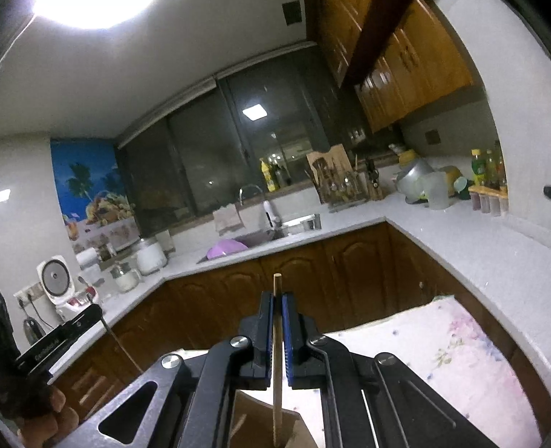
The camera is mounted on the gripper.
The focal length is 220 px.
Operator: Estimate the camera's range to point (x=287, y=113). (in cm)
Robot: 169.1 cm
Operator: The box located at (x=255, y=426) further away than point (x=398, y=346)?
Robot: no
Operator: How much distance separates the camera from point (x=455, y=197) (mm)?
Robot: 866 mm
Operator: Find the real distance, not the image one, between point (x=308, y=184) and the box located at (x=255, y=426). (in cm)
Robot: 154.5 cm
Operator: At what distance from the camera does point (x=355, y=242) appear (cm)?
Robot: 110.4 cm
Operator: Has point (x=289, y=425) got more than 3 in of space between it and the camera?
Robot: yes
